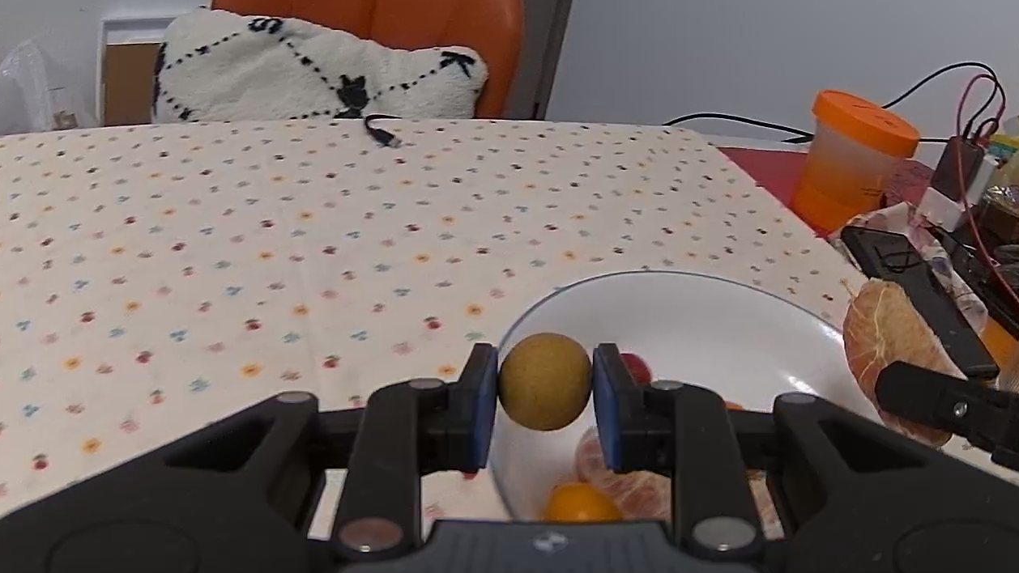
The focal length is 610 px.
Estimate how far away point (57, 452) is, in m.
0.160
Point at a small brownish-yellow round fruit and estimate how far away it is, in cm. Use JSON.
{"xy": [547, 367], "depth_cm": 14.0}
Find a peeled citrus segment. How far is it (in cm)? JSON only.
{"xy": [884, 330], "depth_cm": 19.7}
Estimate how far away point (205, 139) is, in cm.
38.7
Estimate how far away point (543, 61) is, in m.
1.839
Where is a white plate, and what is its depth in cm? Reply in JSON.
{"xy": [718, 333], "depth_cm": 28.7}
